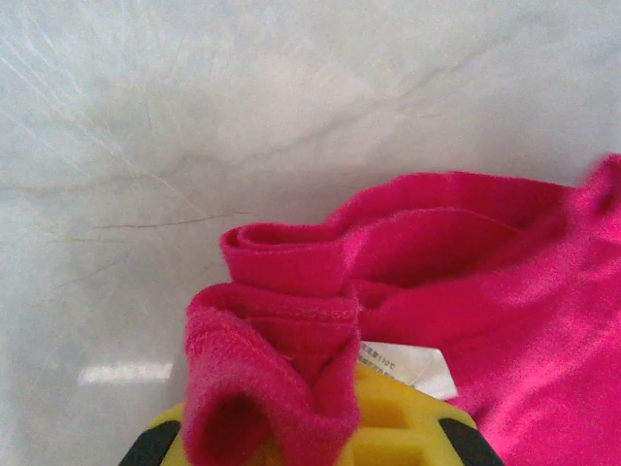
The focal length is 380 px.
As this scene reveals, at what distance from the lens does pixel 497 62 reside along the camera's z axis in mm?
133

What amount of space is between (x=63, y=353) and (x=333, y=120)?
10.4 cm

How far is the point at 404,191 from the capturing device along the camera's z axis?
122 mm

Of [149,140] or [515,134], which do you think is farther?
[515,134]

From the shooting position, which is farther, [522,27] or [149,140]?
[522,27]

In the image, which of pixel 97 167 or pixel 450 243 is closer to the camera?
pixel 97 167

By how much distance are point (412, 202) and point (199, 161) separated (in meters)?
0.068

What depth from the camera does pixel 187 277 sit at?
114mm

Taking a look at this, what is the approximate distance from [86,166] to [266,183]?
0.158ft

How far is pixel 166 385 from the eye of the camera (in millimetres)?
119

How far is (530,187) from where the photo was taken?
13.4 cm

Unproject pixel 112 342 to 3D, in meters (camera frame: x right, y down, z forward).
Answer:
(-0.056, 0.032, 0.111)

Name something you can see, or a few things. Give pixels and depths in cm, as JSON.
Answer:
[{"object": "white tag", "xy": [407, 364], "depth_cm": 9.3}]

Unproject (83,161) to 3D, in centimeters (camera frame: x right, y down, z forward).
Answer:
(-5.7, -1.9, 9.7)

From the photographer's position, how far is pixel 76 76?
3.63 inches

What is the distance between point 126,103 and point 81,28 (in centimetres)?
1.9

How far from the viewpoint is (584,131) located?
155 millimetres

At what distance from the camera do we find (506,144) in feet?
0.469
